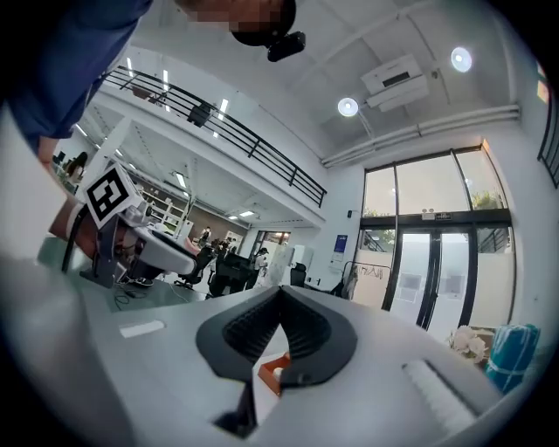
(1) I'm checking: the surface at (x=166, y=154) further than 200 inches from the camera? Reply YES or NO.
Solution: NO.
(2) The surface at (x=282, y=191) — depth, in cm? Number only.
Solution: 289.4
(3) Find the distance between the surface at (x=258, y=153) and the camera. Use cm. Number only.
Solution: 281.3
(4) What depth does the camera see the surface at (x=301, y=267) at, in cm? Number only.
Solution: 272.3
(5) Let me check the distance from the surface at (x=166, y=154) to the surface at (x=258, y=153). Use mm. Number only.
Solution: 2334
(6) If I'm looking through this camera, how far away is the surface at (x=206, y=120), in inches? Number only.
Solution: 82.0
